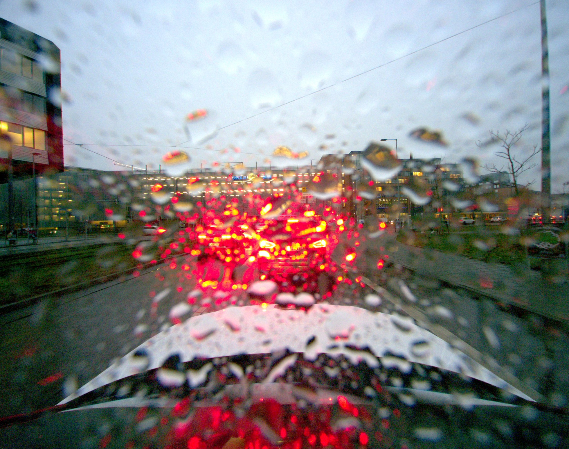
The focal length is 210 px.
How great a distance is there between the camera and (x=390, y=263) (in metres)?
7.95

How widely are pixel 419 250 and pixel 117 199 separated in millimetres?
41946

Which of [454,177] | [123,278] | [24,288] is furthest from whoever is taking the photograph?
[454,177]

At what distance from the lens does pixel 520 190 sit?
8632 mm

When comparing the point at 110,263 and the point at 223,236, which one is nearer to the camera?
the point at 110,263

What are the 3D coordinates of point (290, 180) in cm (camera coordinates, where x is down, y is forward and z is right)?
(-541, 2747, 26)

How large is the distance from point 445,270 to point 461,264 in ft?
3.27

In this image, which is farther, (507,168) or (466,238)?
(466,238)

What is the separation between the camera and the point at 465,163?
46.5ft

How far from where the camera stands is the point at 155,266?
26.3 feet

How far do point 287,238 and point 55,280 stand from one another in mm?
6223

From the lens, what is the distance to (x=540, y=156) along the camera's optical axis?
541 cm

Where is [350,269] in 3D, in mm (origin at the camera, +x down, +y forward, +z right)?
(1532, 7056, 2062)

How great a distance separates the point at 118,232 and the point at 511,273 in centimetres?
7021

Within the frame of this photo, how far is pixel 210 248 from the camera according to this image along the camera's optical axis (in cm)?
1023

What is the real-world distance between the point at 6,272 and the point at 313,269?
963 cm

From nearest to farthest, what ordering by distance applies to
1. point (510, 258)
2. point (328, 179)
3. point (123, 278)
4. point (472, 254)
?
point (123, 278) < point (510, 258) < point (472, 254) < point (328, 179)

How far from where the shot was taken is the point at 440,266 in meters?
6.54

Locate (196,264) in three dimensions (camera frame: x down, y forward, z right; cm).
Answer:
(192, 1004, -432)

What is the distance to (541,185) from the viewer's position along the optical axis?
17.8ft

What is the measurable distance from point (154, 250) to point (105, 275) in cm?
635

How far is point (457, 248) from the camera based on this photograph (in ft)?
30.3

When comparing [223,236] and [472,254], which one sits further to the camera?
[223,236]
